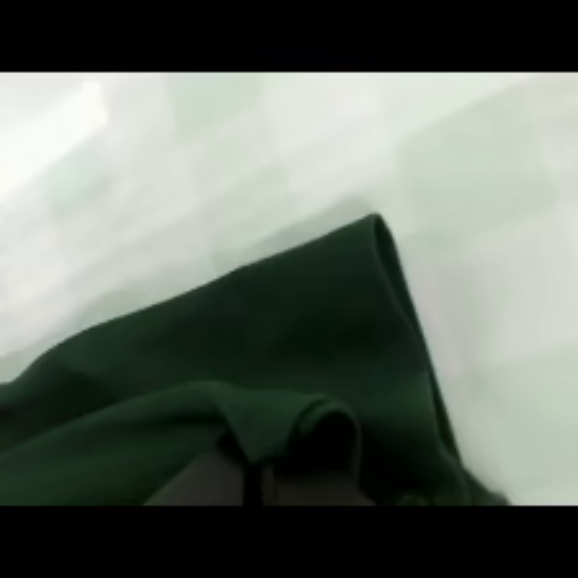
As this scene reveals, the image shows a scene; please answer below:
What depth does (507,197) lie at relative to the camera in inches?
7.56

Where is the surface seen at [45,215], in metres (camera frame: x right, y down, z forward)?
(-0.103, -0.053, 0.297)

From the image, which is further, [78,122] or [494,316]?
[78,122]

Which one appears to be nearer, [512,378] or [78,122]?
[512,378]

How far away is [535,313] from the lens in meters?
0.188

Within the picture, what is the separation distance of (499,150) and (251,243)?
0.315ft

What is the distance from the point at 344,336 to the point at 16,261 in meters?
0.187

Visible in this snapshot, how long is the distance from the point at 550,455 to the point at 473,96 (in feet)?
0.391

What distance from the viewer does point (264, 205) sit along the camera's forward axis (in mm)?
236

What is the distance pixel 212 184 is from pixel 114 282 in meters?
0.068

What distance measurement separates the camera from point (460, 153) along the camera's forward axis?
0.653ft

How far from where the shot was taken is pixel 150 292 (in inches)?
10.44

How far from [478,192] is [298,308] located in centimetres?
7.2

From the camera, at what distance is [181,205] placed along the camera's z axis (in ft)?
0.840

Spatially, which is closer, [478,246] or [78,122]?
[478,246]

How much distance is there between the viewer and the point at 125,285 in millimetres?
273

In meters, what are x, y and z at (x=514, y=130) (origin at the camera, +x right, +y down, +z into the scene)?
(0.085, -0.061, 0.191)

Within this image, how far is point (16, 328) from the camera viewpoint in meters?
0.308

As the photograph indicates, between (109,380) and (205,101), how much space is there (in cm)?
12.4

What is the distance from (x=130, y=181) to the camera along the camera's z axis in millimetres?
270

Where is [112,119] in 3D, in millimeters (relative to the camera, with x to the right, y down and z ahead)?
(-64, -93, 274)
